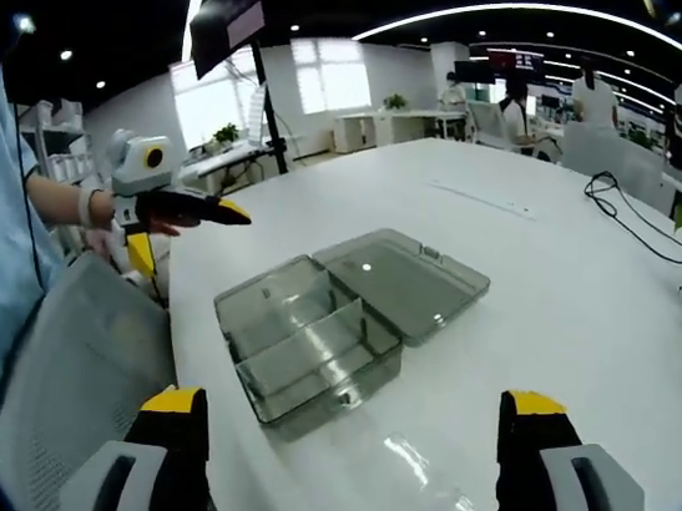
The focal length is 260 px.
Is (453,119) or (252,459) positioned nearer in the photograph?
(252,459)

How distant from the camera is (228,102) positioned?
376.0 cm

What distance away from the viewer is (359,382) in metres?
0.156

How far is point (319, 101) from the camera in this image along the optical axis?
4.397 m

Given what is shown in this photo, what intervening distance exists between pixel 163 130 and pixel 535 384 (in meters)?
5.081

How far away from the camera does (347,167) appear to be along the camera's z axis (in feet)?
2.610

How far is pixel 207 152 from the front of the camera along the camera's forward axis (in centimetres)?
280.4

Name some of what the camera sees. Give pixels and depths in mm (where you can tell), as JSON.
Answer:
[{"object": "grey mesh chair", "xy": [77, 384]}, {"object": "box", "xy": [303, 345], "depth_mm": 196}]

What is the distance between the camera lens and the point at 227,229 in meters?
0.532

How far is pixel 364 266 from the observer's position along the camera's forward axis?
289 millimetres

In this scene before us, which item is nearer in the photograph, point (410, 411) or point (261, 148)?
point (410, 411)

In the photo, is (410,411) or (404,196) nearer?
(410,411)

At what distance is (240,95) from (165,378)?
4898 mm

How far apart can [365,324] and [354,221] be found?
10.20 inches

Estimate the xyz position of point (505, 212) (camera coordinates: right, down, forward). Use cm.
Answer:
(29.6, -8.4, 40.9)

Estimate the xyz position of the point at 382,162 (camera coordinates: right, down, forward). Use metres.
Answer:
(0.127, -0.296, 0.796)

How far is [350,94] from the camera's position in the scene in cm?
456.5

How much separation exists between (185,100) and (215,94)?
542 mm
